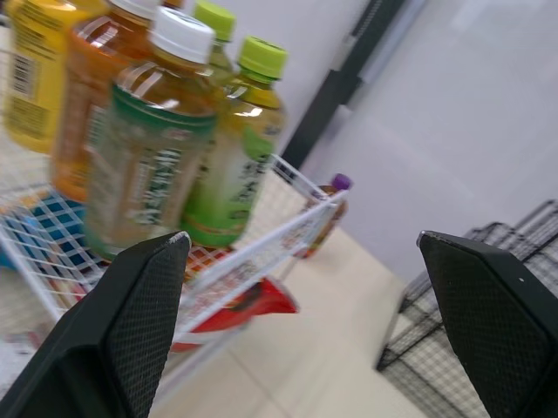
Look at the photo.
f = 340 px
- Numbering the items starting from the image's left edge, which gets number 1, the purple-capped bottle near (342, 182) or the white cap near (180, 35)?
- The white cap
- Sweeping the purple-capped bottle near (342, 182) farther from the white cap near (180, 35): fingers go on which side of the purple-capped bottle near (342, 182), right or left, in the camera view?
- Left
- Tearing strips off a print of this image starting at its bottom, which of the purple-capped bottle near (342, 182) or the white cap near (180, 35) is torn away first?
- The purple-capped bottle
